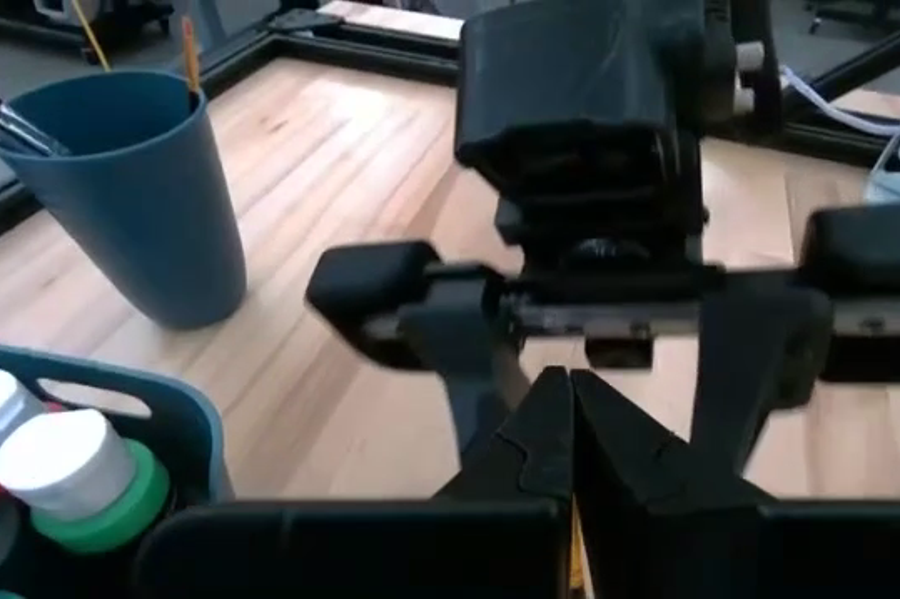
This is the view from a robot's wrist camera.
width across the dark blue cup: 8 centimeters.
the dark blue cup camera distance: 24 centimeters.
